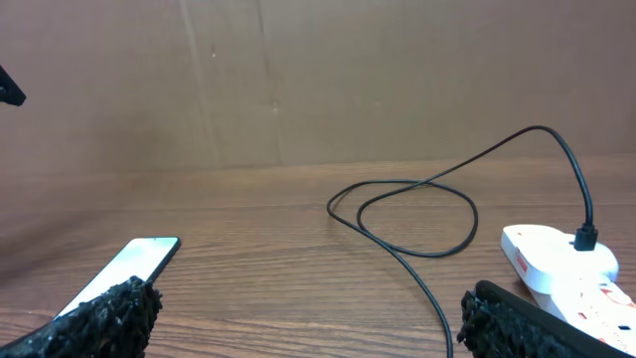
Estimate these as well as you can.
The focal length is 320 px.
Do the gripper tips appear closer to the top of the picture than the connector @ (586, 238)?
no
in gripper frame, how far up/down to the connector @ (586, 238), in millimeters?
down: 85mm
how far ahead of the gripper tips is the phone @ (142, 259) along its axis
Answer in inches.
10.0in
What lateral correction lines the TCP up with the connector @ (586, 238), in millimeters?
right: 225mm
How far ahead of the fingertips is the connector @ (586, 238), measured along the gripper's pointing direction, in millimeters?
151mm
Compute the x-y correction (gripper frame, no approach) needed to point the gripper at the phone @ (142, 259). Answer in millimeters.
left: 221mm / down: 192mm
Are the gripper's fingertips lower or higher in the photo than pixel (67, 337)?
higher
